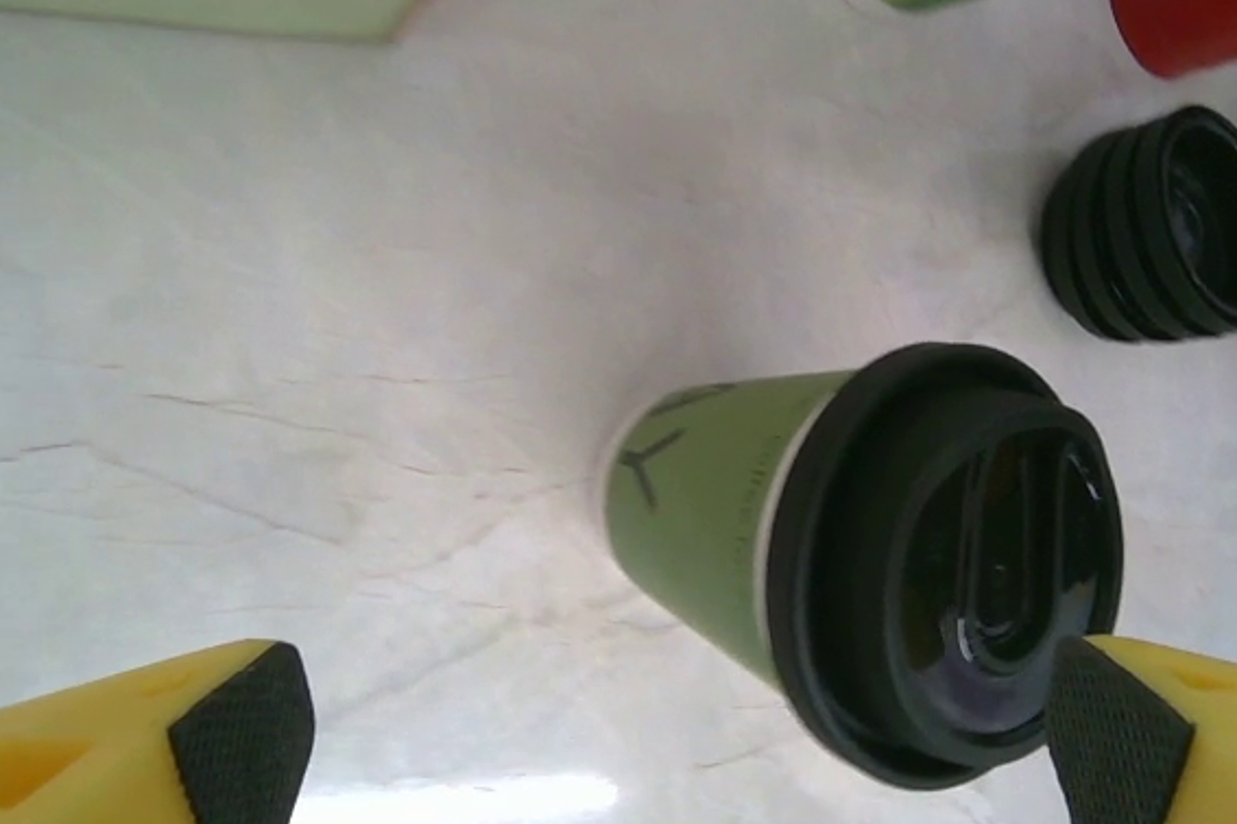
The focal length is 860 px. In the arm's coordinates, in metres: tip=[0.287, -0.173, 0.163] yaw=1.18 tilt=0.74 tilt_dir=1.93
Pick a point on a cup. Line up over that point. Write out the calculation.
Cup: at (858, 554)
Spot straight below the gripper: (353, 513)
Error right in the picture ≈ 0.058 m
Error up in the picture ≈ 0.002 m
Picture right, in the arm's axes = (cos(yaw), sin(yaw)) = (cos(1.18), sin(1.18)) = (0.381, 0.925)
Picture up, in the arm's axes = (-sin(yaw), cos(yaw)) = (-0.925, 0.381)
Move = error right × picture right + error up × picture up = 0.058 × (0.381, 0.925) + 0.002 × (-0.925, 0.381) = (0.020, 0.054) m
Target = tip + move = (0.287, -0.173) + (0.020, 0.054) = (0.307, -0.119) m
Distance to move = √(0.020² + 0.054²) = 0.058 m
Lined up to begin with (within 0.02 m)? 0.058 ≥ 0.02, so no
